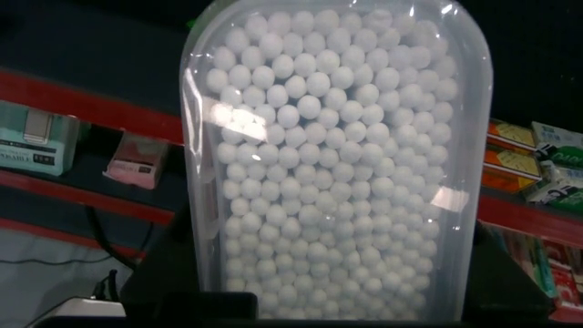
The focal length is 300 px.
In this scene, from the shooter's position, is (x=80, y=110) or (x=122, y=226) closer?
(x=80, y=110)

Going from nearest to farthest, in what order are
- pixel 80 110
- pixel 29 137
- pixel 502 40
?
1. pixel 80 110
2. pixel 502 40
3. pixel 29 137

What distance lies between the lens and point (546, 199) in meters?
0.401

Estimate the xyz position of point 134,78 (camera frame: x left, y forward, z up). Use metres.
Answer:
(0.193, 0.393, 0.109)

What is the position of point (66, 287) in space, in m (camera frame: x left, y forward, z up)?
(0.786, 1.114, -0.446)

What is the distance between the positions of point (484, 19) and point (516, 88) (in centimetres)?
12.2

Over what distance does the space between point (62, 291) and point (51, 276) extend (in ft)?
0.225

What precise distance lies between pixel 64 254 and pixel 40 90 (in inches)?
40.12

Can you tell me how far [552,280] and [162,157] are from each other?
105.4cm

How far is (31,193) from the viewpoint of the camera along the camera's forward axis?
104.2 centimetres

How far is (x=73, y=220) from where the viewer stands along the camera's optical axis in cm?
103.2

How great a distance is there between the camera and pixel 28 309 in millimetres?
1081

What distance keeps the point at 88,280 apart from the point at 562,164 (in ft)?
4.518

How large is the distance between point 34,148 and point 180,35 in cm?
51.0

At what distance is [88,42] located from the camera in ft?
1.342

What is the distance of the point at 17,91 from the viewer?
38.7cm

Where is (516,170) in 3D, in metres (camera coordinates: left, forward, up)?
(-0.285, 0.371, -0.008)

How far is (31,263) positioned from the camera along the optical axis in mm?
1127

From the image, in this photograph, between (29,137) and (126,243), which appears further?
(126,243)

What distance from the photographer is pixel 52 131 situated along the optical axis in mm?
703

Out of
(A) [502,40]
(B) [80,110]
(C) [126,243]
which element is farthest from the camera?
(C) [126,243]

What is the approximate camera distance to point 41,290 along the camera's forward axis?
1104 millimetres

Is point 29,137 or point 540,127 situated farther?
point 29,137
